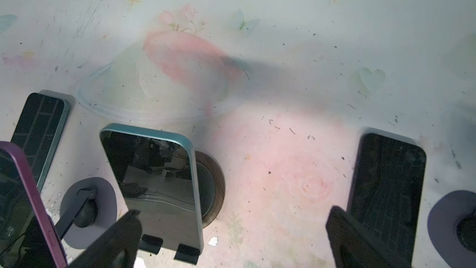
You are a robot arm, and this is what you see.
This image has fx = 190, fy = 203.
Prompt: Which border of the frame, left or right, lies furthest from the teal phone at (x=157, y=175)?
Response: Right

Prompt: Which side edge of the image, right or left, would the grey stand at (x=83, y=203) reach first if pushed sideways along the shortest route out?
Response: Left

